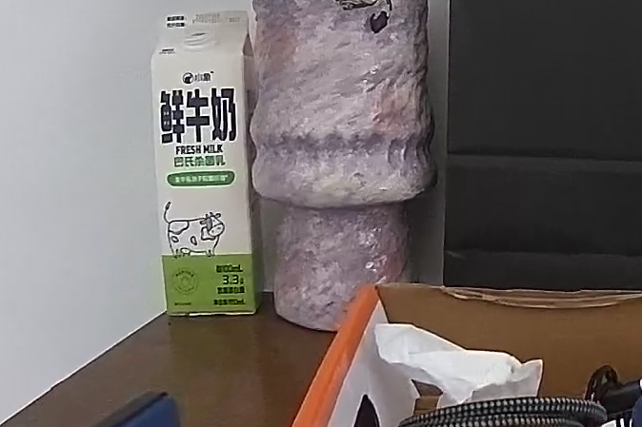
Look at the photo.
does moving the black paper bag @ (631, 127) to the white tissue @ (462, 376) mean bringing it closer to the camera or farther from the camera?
closer
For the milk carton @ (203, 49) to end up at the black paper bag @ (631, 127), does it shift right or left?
right
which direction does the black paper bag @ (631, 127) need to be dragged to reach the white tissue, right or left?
left
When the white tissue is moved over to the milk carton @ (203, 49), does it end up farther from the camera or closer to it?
farther
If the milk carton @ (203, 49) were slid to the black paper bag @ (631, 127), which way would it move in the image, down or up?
down
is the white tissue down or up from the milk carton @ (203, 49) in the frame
down
